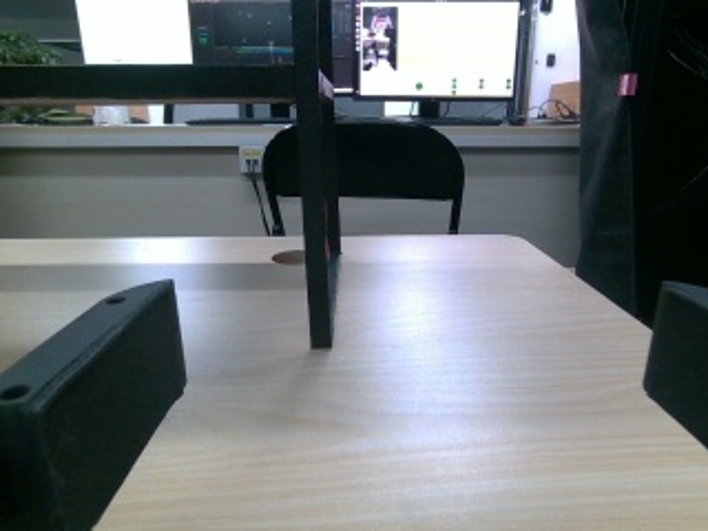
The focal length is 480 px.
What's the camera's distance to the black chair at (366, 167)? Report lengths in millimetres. 952 millimetres
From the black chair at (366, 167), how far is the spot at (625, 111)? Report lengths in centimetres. 70.4 centimetres
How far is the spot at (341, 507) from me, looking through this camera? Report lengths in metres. 0.152 metres
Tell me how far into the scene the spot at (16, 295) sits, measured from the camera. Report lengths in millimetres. 366 millimetres
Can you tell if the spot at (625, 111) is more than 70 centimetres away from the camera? yes
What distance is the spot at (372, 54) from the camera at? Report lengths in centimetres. 173.6 centimetres
